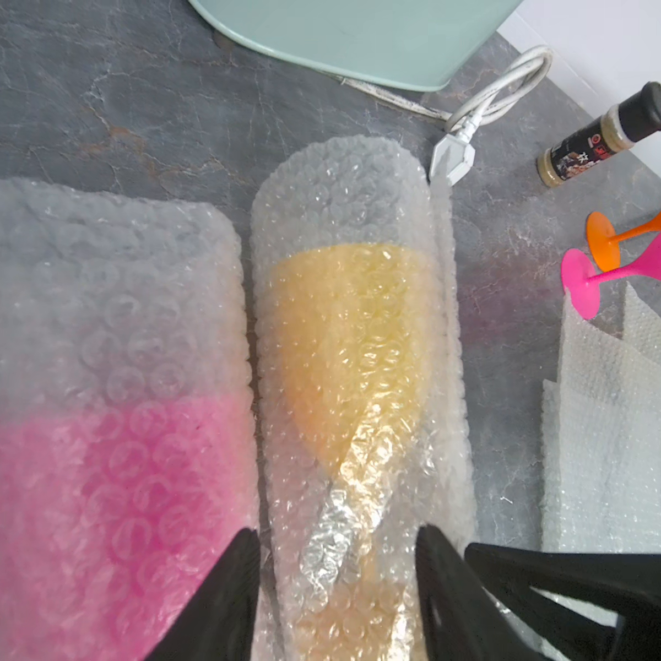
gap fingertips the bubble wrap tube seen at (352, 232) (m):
0.11
